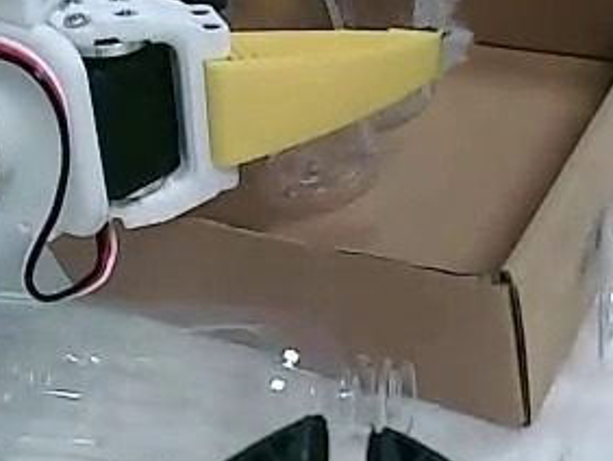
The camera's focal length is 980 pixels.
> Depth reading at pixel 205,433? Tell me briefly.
Maybe 25.7 cm.
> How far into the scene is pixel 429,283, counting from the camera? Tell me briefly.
Close to 21.9 cm.
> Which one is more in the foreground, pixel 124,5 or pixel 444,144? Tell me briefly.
Pixel 124,5 is nearer.
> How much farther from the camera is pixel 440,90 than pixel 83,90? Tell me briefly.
14.0 cm, approximately.
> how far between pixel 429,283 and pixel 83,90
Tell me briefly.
That's roughly 8.4 cm.
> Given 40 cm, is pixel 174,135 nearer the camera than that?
Yes.
